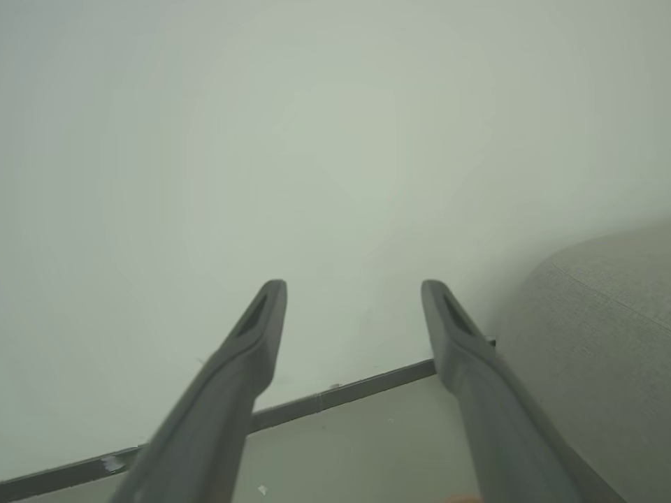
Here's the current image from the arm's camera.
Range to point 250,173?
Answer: Somewhere near 42.1 centimeters.
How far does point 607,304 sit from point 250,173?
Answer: Roughly 46.0 centimeters.
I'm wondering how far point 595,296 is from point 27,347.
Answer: About 71.0 centimeters apart.
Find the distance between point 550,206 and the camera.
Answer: 59.0 centimeters.
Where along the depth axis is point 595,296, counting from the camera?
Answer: Around 39.6 centimeters.
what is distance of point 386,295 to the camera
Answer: It's about 57.2 centimeters away.
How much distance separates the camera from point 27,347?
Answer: I'd estimate 43.6 centimeters.
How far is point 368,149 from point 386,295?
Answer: Around 24.8 centimeters.
